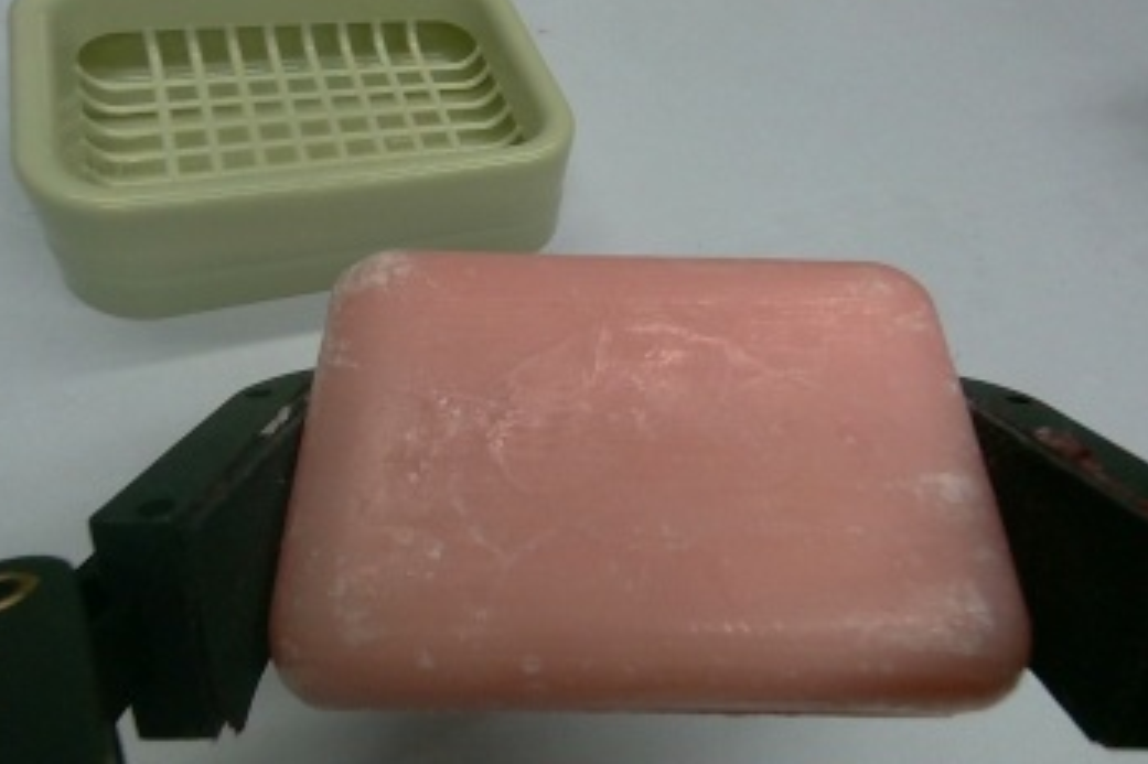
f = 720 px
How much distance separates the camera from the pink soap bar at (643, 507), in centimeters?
7.1 cm.
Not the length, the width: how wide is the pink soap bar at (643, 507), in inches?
1.9 in.
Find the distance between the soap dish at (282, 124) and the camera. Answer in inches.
7.1 in.
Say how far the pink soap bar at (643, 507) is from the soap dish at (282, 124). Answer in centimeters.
15.4 cm.
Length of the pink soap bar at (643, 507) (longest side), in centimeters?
7.1 cm.
